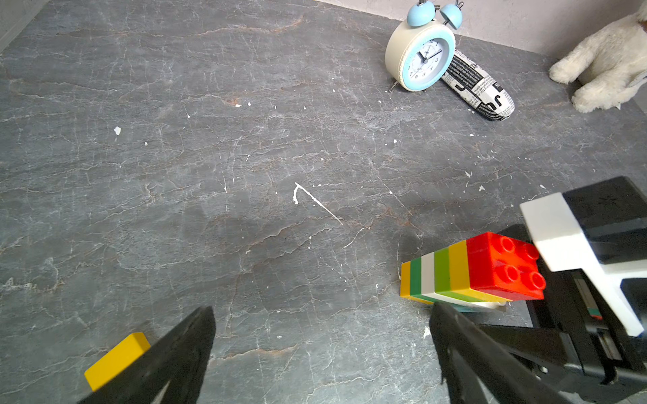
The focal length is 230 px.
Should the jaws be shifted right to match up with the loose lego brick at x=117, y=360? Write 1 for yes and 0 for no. 0
